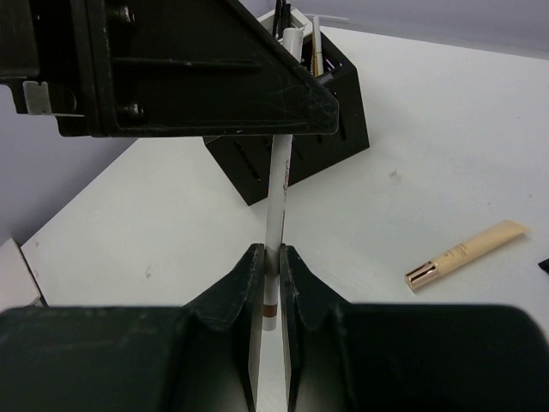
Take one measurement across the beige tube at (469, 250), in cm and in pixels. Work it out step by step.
Actual size ~ 12.7 cm
Edge pixels: (407, 283), (520, 224)
Size in pixels = sqrt((520 - 407)**2 + (283 - 224)**2) = 127 px
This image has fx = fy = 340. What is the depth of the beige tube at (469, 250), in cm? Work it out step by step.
Depth = focal length * actual size / size in pixels = 340 * 12.7 / 127 = 34.0 cm
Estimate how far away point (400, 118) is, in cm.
47.4
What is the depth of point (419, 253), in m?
0.359
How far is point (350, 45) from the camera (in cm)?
61.1
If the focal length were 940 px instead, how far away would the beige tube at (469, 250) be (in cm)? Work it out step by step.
Depth = focal length * actual size / size in pixels = 940 * 12.7 / 127 = 94.0 cm
